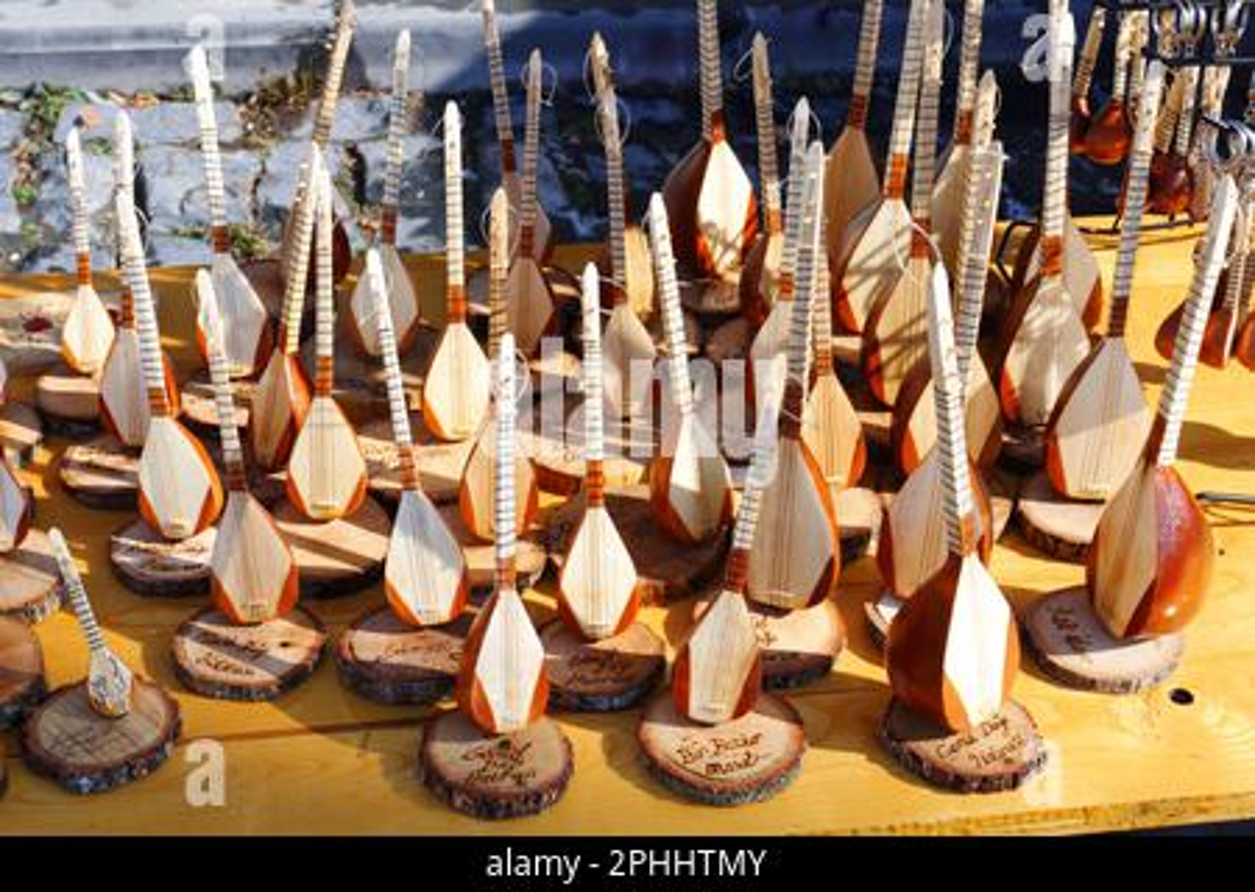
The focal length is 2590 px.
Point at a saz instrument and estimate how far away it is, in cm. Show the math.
Position in the image: (963, 595)
Endpoints: (941, 277), (957, 728)
Size in pixels = sqrt((957 - 941)^2 + (728 - 277)^2) = 451 px
Actual size ≈ 23.8 cm
Distance from the camera = focal length * actual size / size in pixels = 2590 * 23.8 / 451 = 136.7 cm
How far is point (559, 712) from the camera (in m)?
1.412
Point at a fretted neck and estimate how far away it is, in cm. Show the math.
Position in the image: (1192, 324)
Endpoints: (1158, 464), (1231, 177)
Size in pixels = sqrt((1231 - 1158)^2 + (464 - 177)^2) = 296 px
Actual size ≈ 15.6 cm
Distance from the camera = focal length * actual size / size in pixels = 2590 * 15.6 / 296 = 136.5 cm
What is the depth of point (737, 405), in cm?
165.1
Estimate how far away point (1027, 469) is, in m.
1.608
